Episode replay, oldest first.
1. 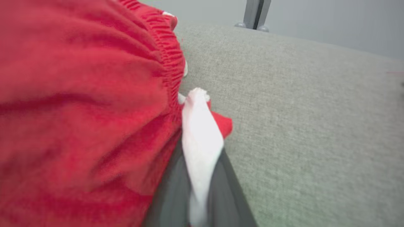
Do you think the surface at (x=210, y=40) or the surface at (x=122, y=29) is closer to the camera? the surface at (x=122, y=29)
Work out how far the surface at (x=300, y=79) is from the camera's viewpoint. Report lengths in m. 0.144 m
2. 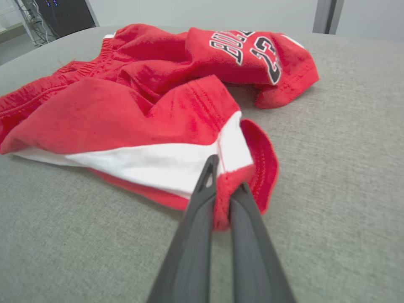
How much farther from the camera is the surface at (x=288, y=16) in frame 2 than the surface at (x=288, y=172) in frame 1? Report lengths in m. 0.462 m
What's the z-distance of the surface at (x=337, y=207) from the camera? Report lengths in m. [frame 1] 0.080 m
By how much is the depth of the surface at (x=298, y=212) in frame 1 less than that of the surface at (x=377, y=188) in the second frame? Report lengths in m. 0.035 m
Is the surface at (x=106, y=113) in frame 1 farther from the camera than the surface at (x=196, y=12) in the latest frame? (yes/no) no
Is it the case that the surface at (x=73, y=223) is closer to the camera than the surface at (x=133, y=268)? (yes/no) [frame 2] no
